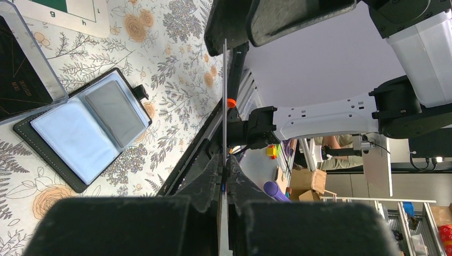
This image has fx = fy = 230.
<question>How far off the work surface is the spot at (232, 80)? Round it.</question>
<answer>0.02 m</answer>
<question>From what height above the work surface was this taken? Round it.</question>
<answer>0.31 m</answer>
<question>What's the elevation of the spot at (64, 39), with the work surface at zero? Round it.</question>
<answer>0.00 m</answer>
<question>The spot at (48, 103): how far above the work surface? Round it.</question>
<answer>0.04 m</answer>
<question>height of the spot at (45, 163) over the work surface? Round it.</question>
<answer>0.00 m</answer>
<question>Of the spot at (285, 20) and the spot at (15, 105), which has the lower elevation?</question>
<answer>the spot at (15, 105)</answer>
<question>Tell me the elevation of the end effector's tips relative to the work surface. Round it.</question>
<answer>0.23 m</answer>
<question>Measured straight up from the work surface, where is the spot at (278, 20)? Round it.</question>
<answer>0.28 m</answer>
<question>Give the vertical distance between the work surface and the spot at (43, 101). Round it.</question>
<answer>0.04 m</answer>
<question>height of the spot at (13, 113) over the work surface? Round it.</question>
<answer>0.04 m</answer>
